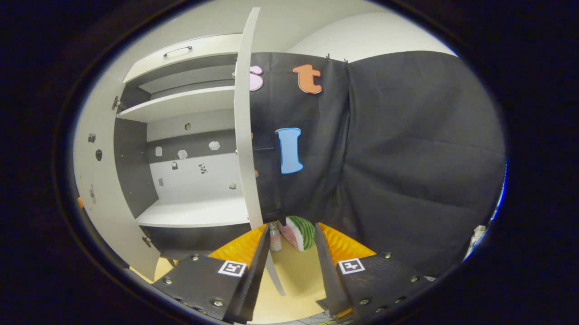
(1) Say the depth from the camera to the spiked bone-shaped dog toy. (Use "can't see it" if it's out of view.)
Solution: can't see it
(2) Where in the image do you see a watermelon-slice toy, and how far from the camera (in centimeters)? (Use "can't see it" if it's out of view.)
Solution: [300, 232], 38.8 cm
